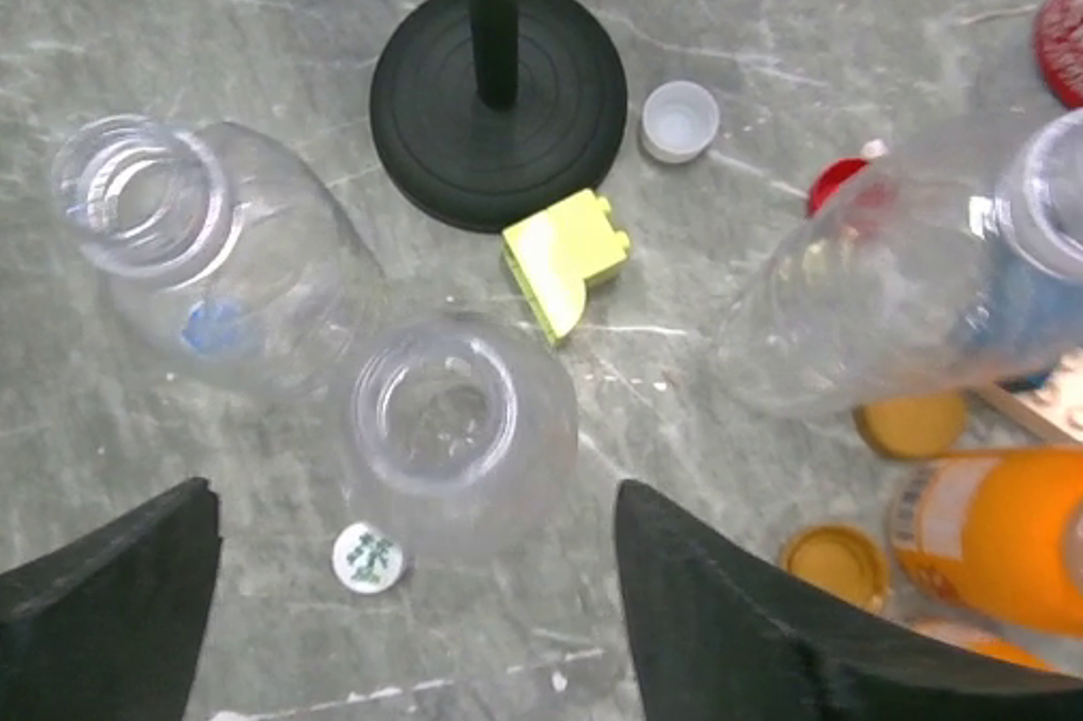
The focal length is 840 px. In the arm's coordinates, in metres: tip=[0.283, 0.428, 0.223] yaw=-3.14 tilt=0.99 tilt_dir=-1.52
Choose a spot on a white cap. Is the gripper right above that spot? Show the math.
White cap: pixel (681, 110)
Where the gripper would land: (419, 497)
Error right in the image: about 0.088 m
Error up in the image: about 0.159 m
Image right, in the arm's axes = (cos(yaw), sin(yaw)) = (cos(-3.14), sin(-3.14)) = (-1.000, -0.002)
Image up, in the arm's axes = (-sin(yaw), cos(yaw)) = (0.002, -1.000)
Move = error right * image right + error up * image up = 0.088 * (-1.000, -0.002) + 0.159 * (0.002, -1.000) = (-0.088, -0.159) m
Goal = tip + move = (0.283, 0.428) + (-0.088, -0.159) = (0.195, 0.269) m
Length of the move = sqrt((-0.088)^2 + (-0.159)^2) = 0.182 m
Lined up (within 0.02 m)? 0.182 >= 0.02, so no
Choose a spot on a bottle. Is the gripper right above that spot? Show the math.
Bottle: pixel (953, 268)
Where the gripper would land: (419, 497)
Error right in the image: about 0.113 m
Error up in the image: about 0.050 m
Image right, in the arm's axes = (cos(yaw), sin(yaw)) = (cos(-3.14), sin(-3.14)) = (-1.000, -0.002)
Image up, in the arm's axes = (-sin(yaw), cos(yaw)) = (0.002, -1.000)
Move = error right * image right + error up * image up = 0.113 * (-1.000, -0.002) + 0.050 * (0.002, -1.000) = (-0.113, -0.050) m
Goal = tip + move = (0.283, 0.428) + (-0.113, -0.050) = (0.170, 0.378) m
Length of the move = sqrt((-0.113)^2 + (-0.050)^2) = 0.124 m
Lined up (within 0.02 m)? 0.124 >= 0.02, so no
